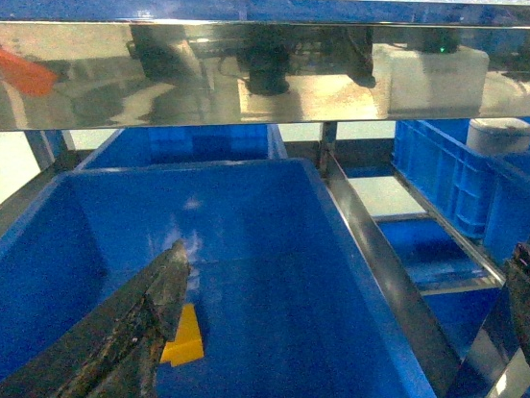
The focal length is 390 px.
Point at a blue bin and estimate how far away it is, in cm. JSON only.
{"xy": [237, 147], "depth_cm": 100.3}
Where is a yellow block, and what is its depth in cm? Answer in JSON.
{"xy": [185, 349], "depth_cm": 44.7}
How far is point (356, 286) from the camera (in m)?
0.346
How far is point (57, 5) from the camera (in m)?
0.151
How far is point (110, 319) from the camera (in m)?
0.073
